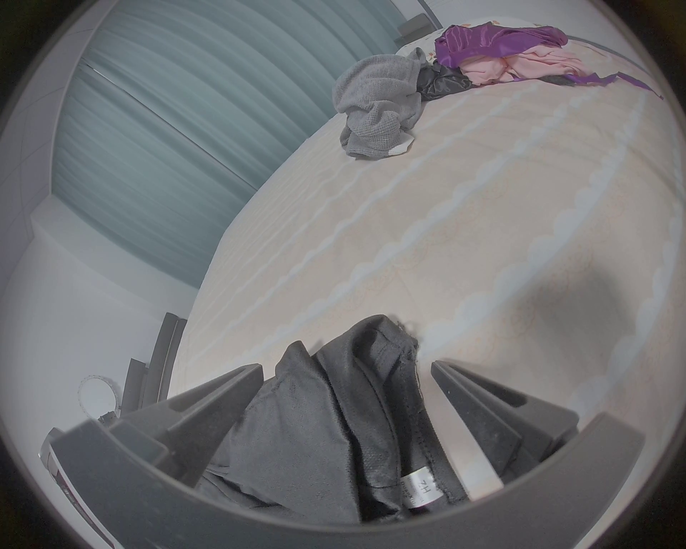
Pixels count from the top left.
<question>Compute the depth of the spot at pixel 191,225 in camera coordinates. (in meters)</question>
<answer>1.453 m</answer>
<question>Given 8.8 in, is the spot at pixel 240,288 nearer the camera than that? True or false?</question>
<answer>False</answer>
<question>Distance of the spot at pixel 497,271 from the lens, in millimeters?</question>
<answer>89 mm</answer>
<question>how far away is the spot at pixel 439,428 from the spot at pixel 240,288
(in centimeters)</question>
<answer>38.5 cm</answer>
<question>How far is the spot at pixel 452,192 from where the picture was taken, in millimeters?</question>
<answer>133 mm</answer>
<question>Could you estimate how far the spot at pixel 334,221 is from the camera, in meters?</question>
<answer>0.226 m</answer>
